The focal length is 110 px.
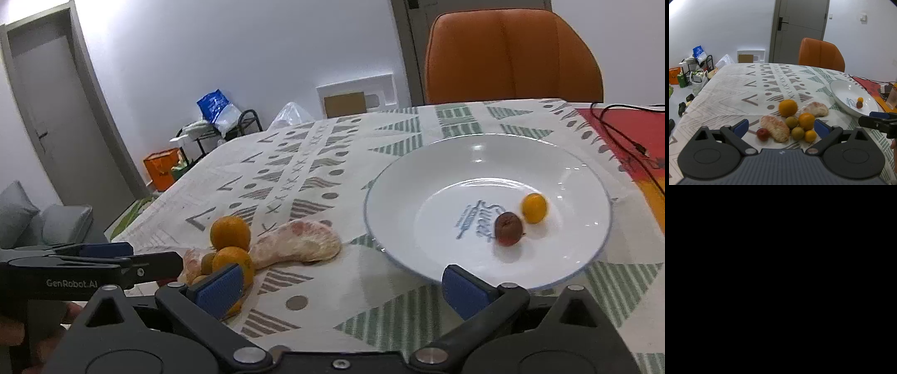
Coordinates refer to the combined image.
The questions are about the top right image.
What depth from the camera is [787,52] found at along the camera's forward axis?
1.657 metres

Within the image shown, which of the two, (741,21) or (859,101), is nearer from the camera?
(859,101)

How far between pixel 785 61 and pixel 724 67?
1.414 metres

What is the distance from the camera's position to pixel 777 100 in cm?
27.6

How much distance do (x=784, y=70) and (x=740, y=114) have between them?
0.973 ft

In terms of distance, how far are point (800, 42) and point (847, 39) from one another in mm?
779

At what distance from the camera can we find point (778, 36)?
1483 millimetres

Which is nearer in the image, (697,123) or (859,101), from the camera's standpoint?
(697,123)

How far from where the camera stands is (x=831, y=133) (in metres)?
0.080

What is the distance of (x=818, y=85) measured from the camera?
14.66 inches

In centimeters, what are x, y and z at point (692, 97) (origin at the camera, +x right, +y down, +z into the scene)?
(-134.8, 3.4, 117.4)

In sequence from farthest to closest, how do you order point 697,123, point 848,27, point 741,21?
point 741,21, point 848,27, point 697,123

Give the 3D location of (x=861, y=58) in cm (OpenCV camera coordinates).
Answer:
(87.2, -39.9, 86.4)

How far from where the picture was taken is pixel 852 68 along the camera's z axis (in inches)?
40.02

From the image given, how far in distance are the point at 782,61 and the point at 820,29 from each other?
2.981 feet

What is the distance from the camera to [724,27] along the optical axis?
121.2 centimetres

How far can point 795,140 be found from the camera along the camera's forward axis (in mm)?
190

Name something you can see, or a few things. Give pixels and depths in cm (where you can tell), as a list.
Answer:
- translucent cup (891,98)
- red fruit (762,134): 17.6 cm
- orange chair (821,54): 79.7 cm
- rack (696,66): 134.1 cm
